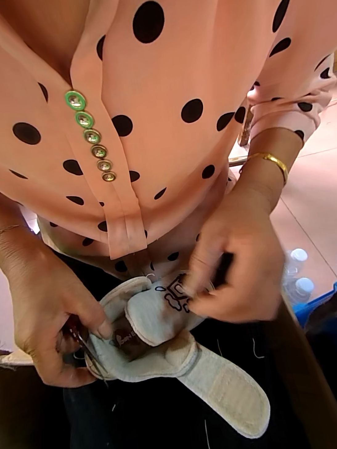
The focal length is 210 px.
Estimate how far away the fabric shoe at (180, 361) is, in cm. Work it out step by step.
Edge pixels: (89, 334), (270, 408)
Physical size across the view ≈ 19.0 cm
Apparent size = √((270 - 89)² + (408 - 334)²) = 196 px
Distance from the camera = focal length × physical size / apparent size = 210 × 19.0 / 196 = 20.4 cm
